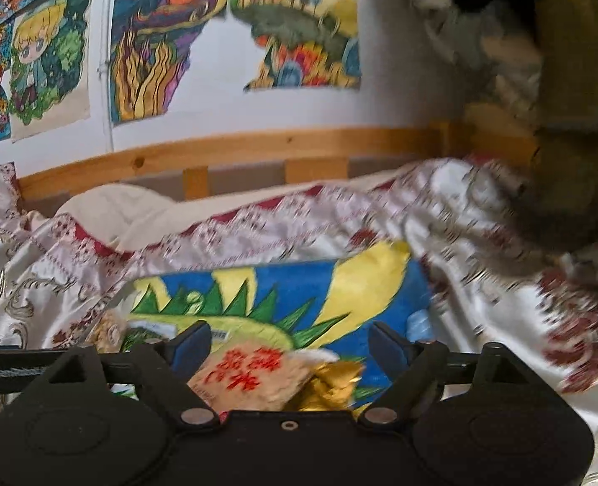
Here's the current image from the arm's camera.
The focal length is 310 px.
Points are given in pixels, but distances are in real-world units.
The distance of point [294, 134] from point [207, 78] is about 217 mm.
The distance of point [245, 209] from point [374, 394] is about 343 mm.
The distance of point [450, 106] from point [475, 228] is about 425 mm.
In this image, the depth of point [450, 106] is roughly 608 mm.
